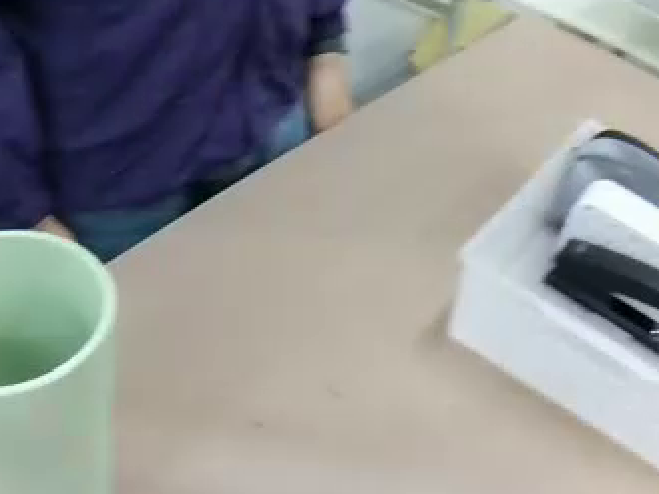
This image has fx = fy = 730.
Question: Between the spot at column 181, row 436 and the spot at column 187, row 23, how much farther out is the latter?
Answer: Roughly 15.2 centimetres.

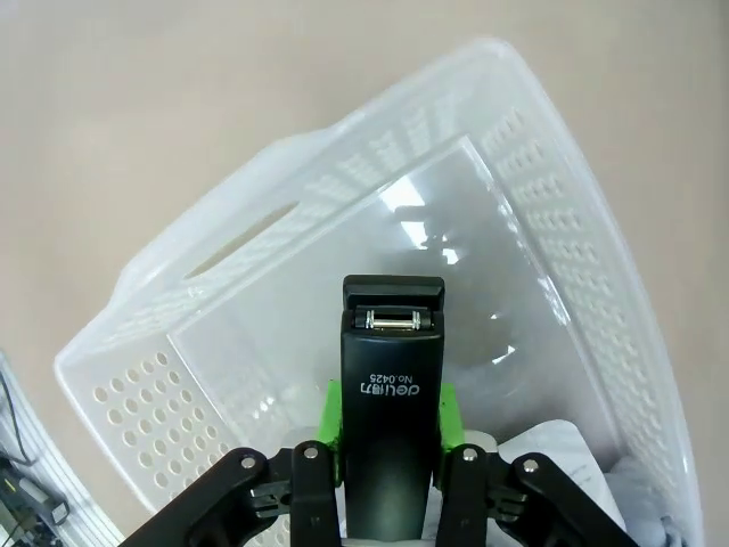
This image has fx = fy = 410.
Question: Between the spot at column 322, row 150 and the spot at column 564, row 97, how much farther out is the latter?
Answer: Roughly 5.3 centimetres.

